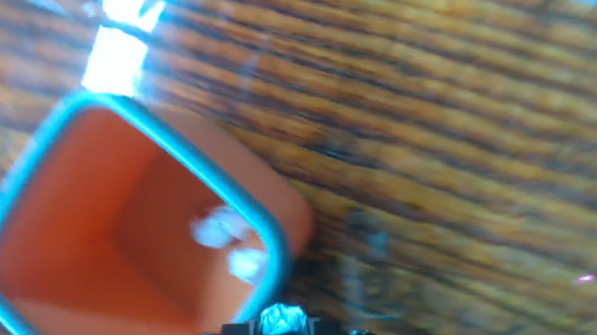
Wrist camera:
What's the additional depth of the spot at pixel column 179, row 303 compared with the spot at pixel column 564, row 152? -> Approx. 0.062 m
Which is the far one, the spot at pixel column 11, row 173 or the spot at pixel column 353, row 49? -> The spot at pixel column 11, row 173
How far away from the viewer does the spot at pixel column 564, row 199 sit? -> Approx. 0.396 m
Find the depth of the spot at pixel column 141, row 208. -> Approx. 0.458 m
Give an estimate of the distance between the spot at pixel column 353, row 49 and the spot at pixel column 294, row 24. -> Approx. 0.051 m
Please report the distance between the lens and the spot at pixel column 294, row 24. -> Approx. 0.429 m
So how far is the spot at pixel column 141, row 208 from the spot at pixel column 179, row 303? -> Approx. 0.085 m
